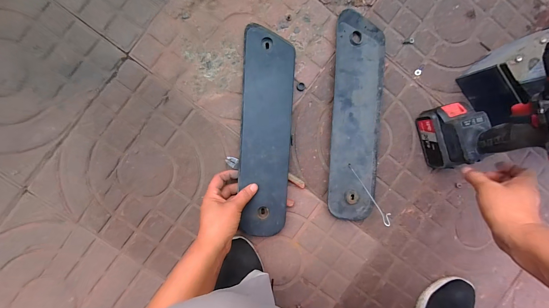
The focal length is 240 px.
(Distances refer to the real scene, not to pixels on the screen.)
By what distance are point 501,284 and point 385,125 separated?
0.429 meters

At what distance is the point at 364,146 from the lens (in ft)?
1.530

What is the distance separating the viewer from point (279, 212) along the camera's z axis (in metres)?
0.426

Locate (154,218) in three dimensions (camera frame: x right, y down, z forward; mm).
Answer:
(-223, 119, 445)

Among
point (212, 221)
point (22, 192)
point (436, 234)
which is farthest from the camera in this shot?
point (436, 234)

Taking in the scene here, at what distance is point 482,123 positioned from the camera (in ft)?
1.294

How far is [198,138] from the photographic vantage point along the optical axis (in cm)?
44.8

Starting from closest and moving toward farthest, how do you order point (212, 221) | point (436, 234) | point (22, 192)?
1. point (212, 221)
2. point (22, 192)
3. point (436, 234)

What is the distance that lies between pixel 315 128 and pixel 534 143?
0.297 meters

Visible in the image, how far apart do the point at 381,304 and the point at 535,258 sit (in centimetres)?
30.2

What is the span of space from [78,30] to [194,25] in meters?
0.204

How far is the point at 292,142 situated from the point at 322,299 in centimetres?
31.7

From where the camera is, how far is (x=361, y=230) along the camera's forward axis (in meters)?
0.479

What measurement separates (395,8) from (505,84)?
23.6 cm

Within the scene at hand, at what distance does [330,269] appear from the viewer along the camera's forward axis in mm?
479

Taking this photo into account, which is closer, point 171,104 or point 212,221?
point 212,221

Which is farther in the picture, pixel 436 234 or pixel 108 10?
pixel 436 234

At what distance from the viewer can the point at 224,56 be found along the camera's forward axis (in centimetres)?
44.8

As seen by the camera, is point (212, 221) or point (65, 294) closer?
point (212, 221)

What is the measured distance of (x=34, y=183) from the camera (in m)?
0.421

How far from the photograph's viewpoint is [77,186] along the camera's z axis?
16.85 inches

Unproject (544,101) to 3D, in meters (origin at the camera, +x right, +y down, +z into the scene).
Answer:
(0.314, -0.061, 0.279)

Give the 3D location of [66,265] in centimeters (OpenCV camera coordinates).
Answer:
(-37.4, 20.0, 43.3)
